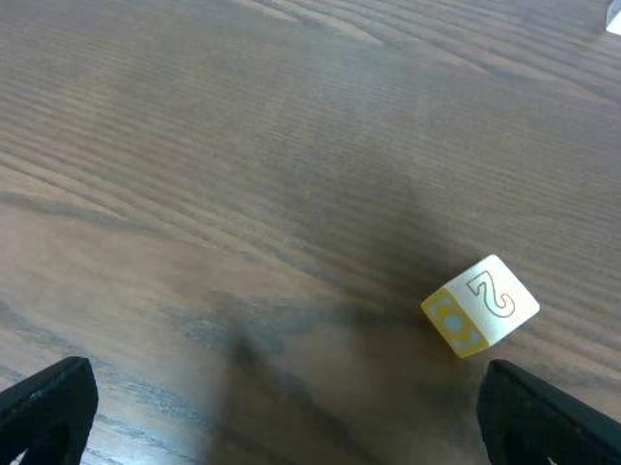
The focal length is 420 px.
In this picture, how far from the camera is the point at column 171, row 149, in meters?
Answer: Around 0.232m
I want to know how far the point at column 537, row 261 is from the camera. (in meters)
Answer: Around 0.225m
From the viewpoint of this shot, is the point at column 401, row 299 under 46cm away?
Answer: Yes
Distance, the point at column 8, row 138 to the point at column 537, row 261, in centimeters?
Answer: Around 29.5cm
